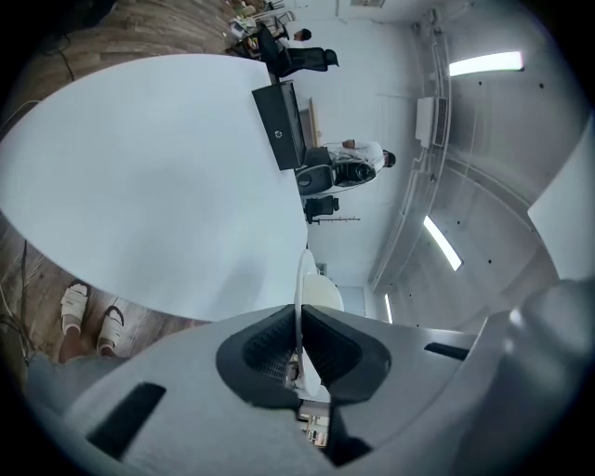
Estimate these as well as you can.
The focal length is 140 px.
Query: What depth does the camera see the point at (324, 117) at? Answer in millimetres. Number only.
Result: 2011
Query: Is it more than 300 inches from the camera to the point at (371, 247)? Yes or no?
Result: No.
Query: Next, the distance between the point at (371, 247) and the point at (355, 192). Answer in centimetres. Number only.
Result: 162.9
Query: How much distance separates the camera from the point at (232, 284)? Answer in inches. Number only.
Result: 8.7
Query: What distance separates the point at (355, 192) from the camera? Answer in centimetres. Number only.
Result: 277.6
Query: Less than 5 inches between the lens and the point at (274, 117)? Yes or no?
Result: No.
